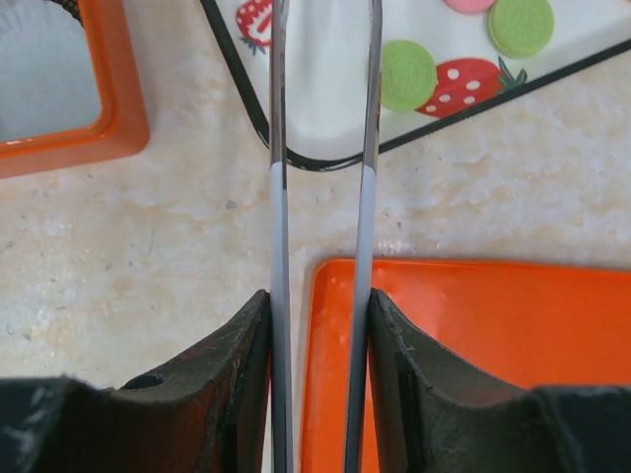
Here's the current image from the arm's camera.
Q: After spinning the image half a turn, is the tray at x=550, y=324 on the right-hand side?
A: no
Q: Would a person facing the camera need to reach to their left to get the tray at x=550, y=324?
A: yes
